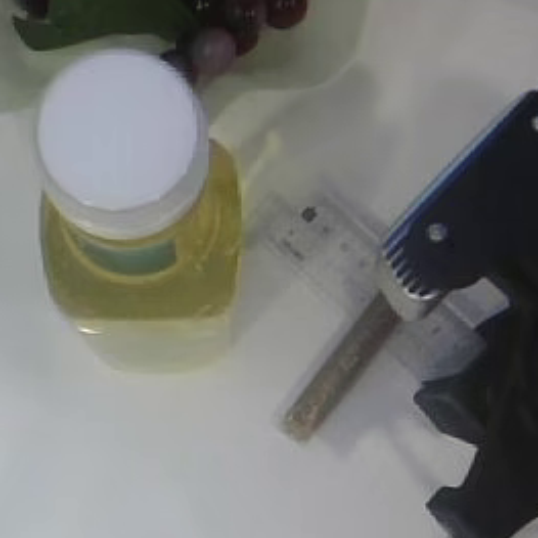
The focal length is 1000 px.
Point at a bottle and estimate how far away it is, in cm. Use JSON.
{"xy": [144, 193], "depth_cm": 22.6}
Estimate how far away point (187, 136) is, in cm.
22.7
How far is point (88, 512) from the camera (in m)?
0.419
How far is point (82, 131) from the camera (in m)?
0.227
